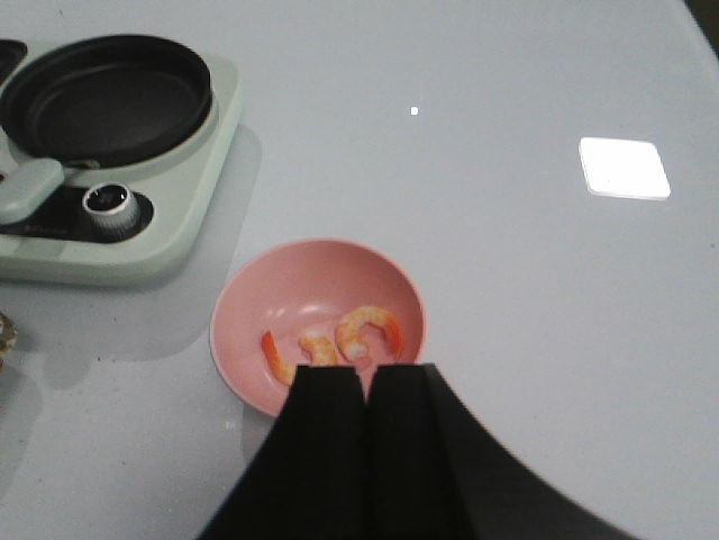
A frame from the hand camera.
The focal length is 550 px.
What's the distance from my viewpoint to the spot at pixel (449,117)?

about 561 mm

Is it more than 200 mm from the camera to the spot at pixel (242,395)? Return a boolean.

true

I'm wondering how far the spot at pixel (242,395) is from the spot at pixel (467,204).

about 270 mm

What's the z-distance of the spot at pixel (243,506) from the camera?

about 72 mm

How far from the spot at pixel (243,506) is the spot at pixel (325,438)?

about 18 mm

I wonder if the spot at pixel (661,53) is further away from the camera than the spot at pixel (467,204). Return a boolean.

true

